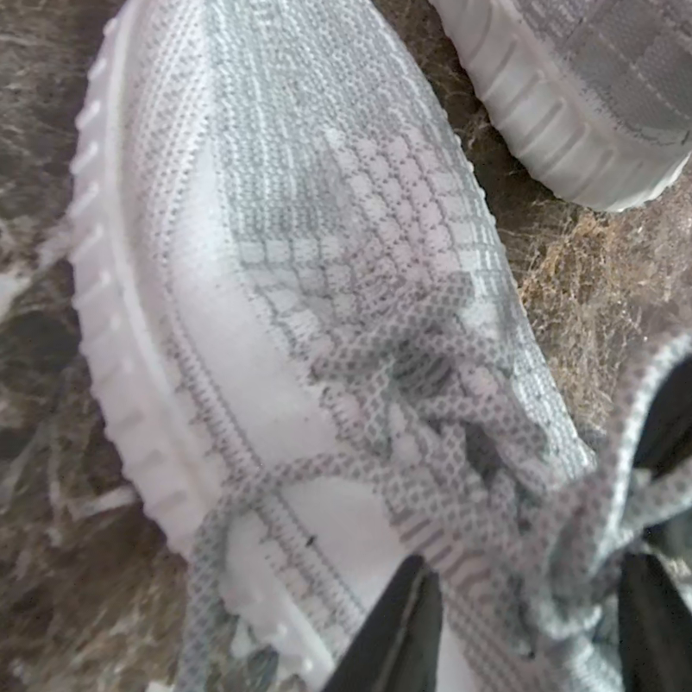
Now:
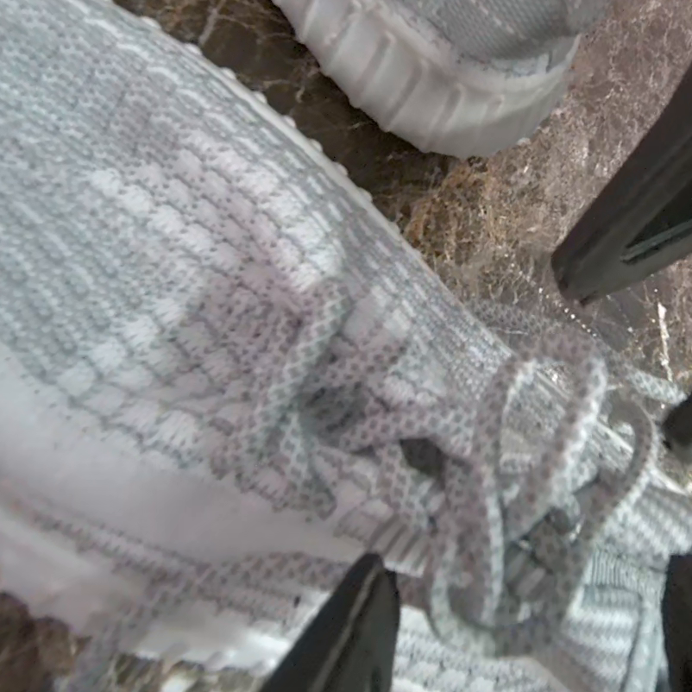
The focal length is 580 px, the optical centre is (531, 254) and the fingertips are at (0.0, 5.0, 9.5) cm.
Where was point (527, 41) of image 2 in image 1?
[680, 116]
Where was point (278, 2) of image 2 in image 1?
[467, 67]
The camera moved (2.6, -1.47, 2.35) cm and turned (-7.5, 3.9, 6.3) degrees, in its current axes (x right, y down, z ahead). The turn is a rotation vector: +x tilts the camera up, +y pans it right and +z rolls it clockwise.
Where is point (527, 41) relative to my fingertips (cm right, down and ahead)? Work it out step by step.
Match in image 1: (680, 116)
Lens distortion: small
Corrected for the turn = (680, 116) rotated by (7.5, -3.9, -6.3) degrees = (623, 21)
Shift in x = 623 - 527 = 96 px
Pixels from centre = 623 - 531 = 92 px
Depth = (focal length × move right - pixels from centre × move ahead) / shift = (580 × 2.6 - 92 × 2.35) / 96 = (1508 - 216.2) / 96 = 1291.8 / 96 = 13.5 cm
Right of the camera ≈ -0.1 cm
Down from the camera ≈ -4.6 cm
Offset = (right, down, depth) - fingertips = (-0.1, -4.6, 13.5) - (0.0, 5.0, 9.5) = (-0.1, -9.6, 4.0) cm
If I closed now, would that point be between the fingertips? no
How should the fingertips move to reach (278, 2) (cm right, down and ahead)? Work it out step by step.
Match in image 1: (467, 67)
Lens distortion: small
Corrected for the turn = (467, 67) rotated by (7.5, -3.9, -6.3) degrees = (396, -12)
Shift in x = 396 - 278 = 118 px
Pixels from centre = 396 - 531 = -135 px
Depth = (focal length × move right - pixels from centre × move ahead) / shift = (580 × 2.6 - (-135) × 2.35) / 118 = (1508 - (-317.25)) / 118 = 1825.25 / 118 = 15.5 cm
Right of the camera ≈ -6.8 cm
Down from the camera ≈ -6.3 cm
Offset = (right, down, depth) - fingertips = (-6.8, -6.3, 15.5) - (0.0, 5.0, 9.5) = (-6.8, -11.3, 6.0) cm
If I closed now, would that point be between the fingertips? no
